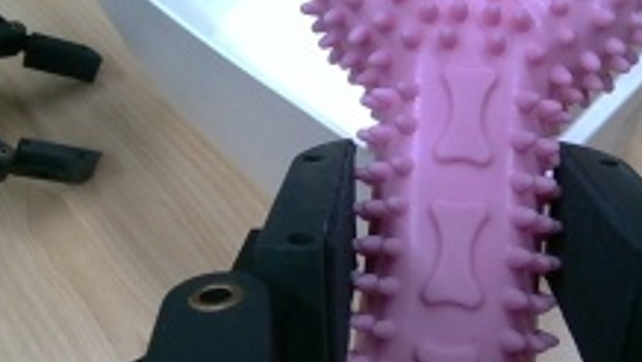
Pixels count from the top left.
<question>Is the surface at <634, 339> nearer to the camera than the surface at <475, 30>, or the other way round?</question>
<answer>Closer: the surface at <634, 339></answer>
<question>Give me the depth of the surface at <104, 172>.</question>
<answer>38.4 cm or so.</answer>
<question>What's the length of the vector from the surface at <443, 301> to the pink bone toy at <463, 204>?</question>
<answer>Close to 1.4 cm.</answer>
